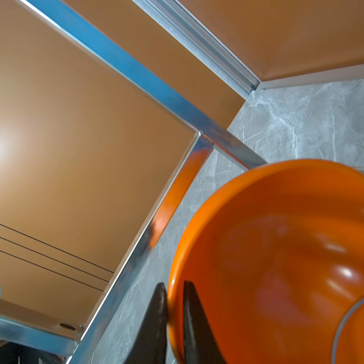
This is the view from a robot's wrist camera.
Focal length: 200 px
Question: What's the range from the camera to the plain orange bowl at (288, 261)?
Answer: It's 11.9 centimetres away.

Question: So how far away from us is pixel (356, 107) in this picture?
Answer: Roughly 22.4 centimetres.

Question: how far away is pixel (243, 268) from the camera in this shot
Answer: Pixel (243, 268) sits about 11.5 centimetres away.

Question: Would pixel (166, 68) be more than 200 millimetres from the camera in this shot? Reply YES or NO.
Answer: YES.

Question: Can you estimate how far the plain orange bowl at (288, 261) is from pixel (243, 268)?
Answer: ~2.6 centimetres

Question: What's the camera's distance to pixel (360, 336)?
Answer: 10.3 centimetres, roughly.

